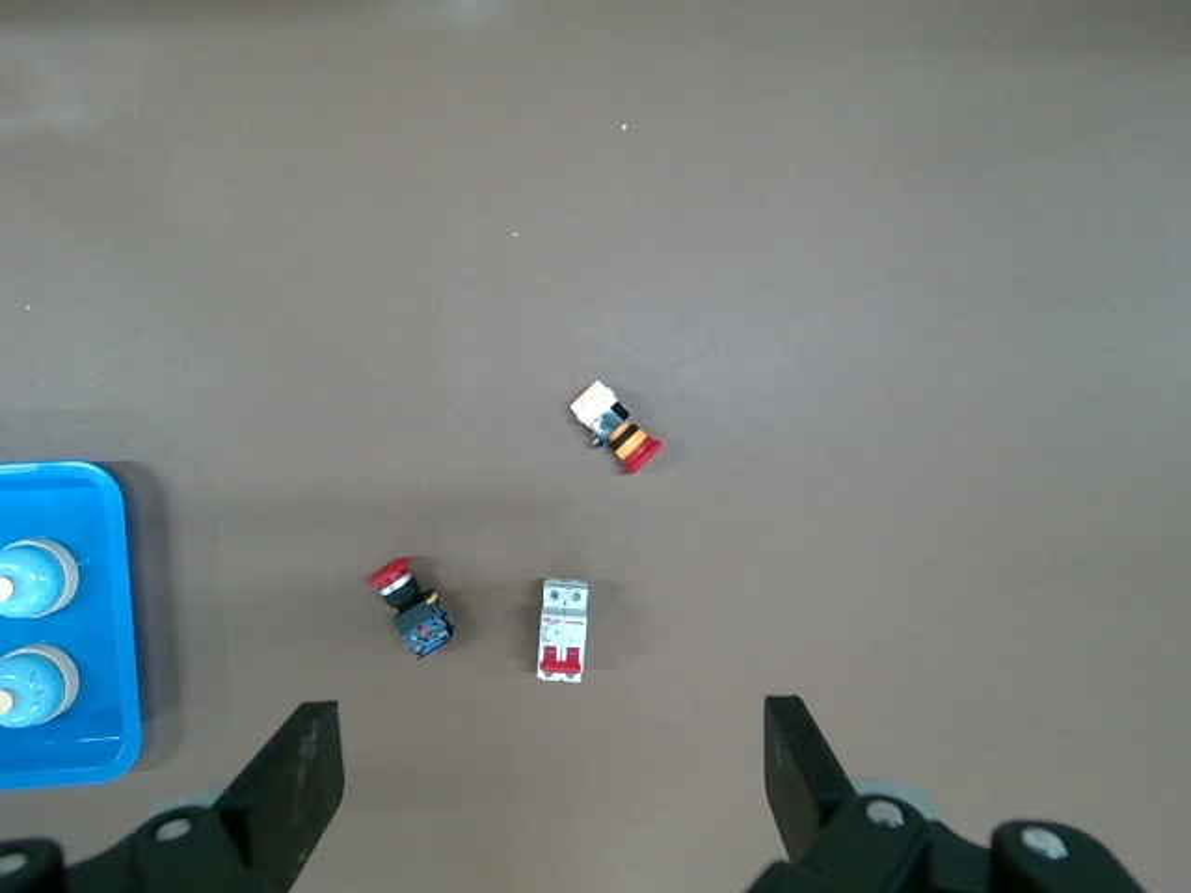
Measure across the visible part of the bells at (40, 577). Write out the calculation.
Real size ≈ 5.8 cm
Endpoints: (40, 542), (40, 616)
Apparent size = 616 - 542 = 74 px
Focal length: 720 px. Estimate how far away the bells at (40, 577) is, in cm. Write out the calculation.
Depth = focal length · real size / apparent size = 720 · 5.8 / 74 = 56.4 cm
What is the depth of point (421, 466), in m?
0.603
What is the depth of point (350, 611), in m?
0.608
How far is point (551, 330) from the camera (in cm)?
60.1
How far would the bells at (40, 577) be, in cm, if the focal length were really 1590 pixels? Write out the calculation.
Depth = focal length · real size / apparent size = 1590 · 5.8 / 74 = 124.6 cm
